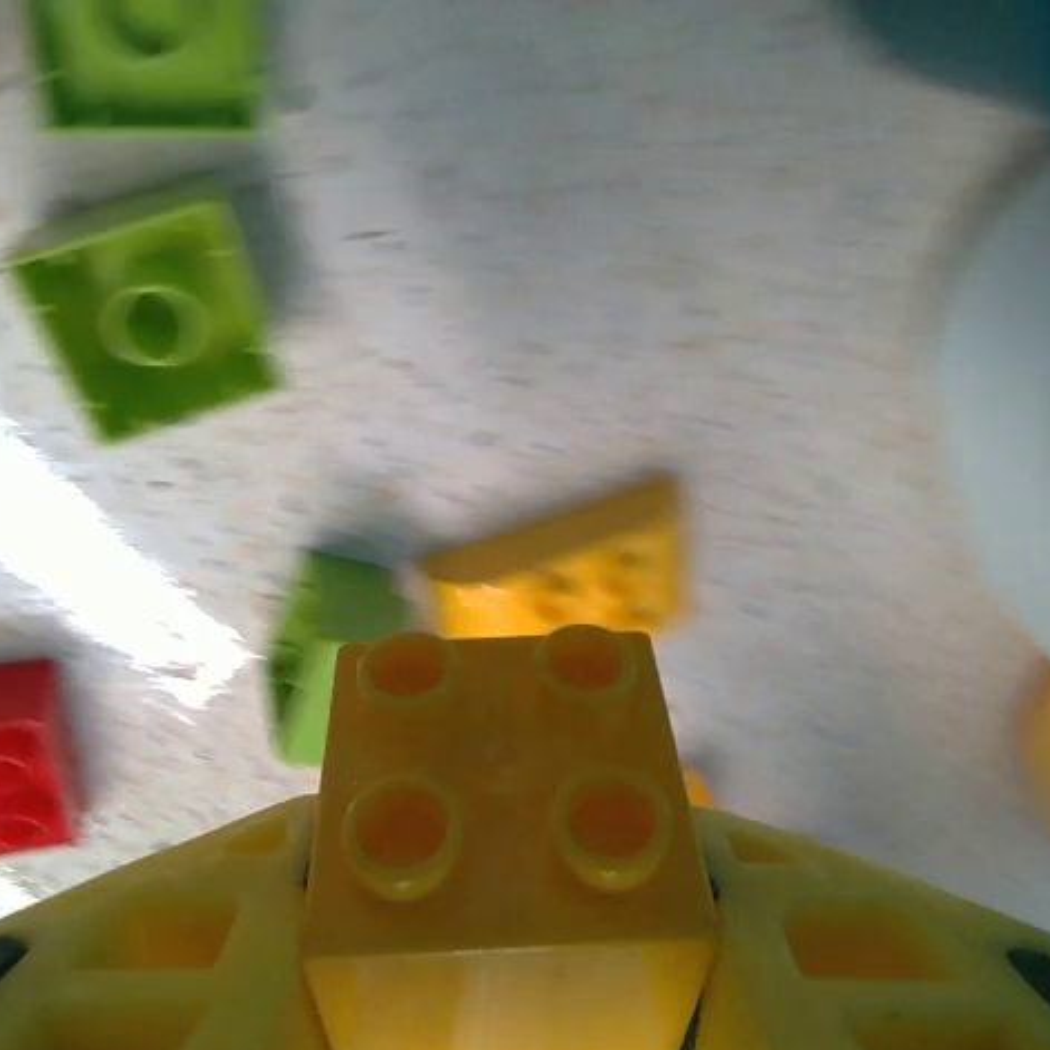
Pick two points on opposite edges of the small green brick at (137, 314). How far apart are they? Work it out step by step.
Physical size ≈ 3.2 cm
Opposite edges: (51, 345), (253, 274)
Size in the image = √((253 − 51)² + (345 − 274)²) = 214 px
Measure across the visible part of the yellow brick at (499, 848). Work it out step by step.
Physical size ≈ 3.1 cm
Opposite edges: (315, 848), (696, 848)
Size in the image = 696 − 315 = 381 px
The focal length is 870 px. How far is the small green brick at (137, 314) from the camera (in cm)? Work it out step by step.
Depth = focal length × physical size ÷ size in the image = 870 × 3.2 ÷ 214 = 13.0 cm
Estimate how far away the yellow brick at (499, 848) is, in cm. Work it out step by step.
Depth = focal length × physical size ÷ size in the image = 870 × 3.1 ÷ 381 = 7.1 cm
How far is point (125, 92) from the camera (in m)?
0.12
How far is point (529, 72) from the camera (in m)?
0.15
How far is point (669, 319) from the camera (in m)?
0.18
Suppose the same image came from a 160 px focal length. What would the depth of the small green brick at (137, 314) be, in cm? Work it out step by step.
Depth = focal length × physical size ÷ size in the image = 160 × 3.2 ÷ 214 = 2.4 cm
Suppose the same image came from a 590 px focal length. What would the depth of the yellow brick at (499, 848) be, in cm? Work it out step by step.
Depth = focal length × physical size ÷ size in the image = 590 × 3.1 ÷ 381 = 4.8 cm
